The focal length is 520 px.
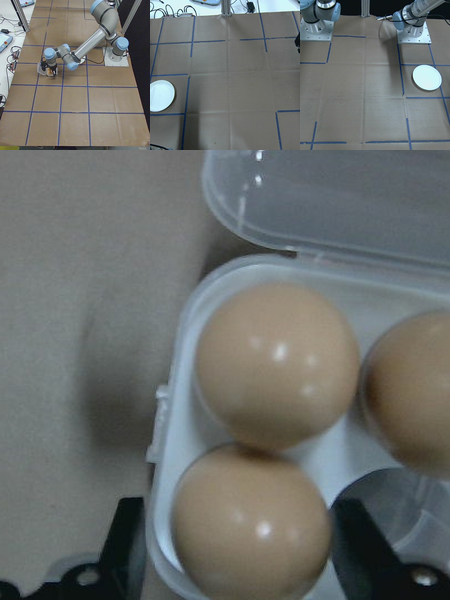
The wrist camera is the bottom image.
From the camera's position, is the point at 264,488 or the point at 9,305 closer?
the point at 264,488

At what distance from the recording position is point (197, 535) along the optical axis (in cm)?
13.8

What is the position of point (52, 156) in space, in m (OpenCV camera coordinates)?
(-0.057, -0.072, 0.164)

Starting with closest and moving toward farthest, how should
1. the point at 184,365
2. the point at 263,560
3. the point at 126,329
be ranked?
the point at 263,560, the point at 184,365, the point at 126,329

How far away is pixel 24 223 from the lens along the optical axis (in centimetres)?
16.8

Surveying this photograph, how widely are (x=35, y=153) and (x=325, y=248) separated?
0.100 meters

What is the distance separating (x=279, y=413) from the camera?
126 millimetres

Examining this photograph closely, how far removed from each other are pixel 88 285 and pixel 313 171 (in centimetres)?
8.3

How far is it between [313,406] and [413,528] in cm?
8.8

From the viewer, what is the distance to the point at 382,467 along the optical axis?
16.0 cm

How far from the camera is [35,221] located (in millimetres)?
168

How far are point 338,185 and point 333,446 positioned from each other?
0.275 feet

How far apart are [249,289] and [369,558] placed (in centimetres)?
7.1

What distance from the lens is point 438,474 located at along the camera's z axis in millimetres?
137

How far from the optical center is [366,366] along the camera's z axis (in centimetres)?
14.4

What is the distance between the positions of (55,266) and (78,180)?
0.029m

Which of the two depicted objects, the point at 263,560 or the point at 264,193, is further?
the point at 264,193

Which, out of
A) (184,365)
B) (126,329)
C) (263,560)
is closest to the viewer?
(263,560)

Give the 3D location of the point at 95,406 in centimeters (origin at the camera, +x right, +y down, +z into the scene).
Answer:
(-4.6, 1.1, 18.2)

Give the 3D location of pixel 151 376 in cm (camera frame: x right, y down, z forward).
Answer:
(-2.6, 0.1, 18.1)

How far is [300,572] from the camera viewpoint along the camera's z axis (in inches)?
5.27

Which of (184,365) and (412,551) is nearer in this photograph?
(184,365)

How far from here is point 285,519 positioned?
13.4 centimetres
